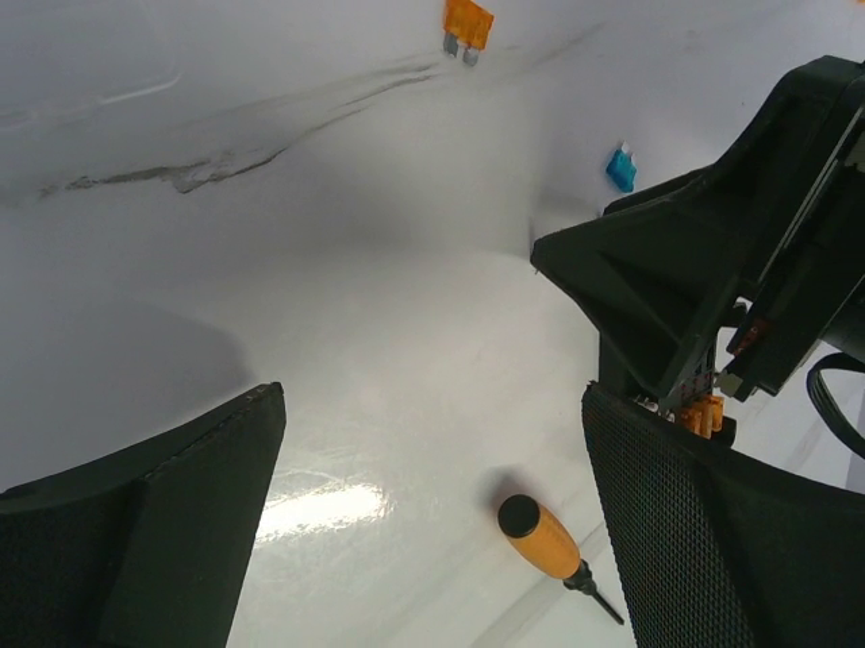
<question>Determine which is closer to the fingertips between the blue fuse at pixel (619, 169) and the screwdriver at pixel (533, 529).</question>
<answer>The screwdriver</answer>
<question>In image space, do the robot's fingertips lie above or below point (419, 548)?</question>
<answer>Above</answer>
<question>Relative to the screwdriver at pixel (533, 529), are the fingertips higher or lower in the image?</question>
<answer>Higher</answer>
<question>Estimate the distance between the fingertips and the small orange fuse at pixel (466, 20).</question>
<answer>5.1 in</answer>
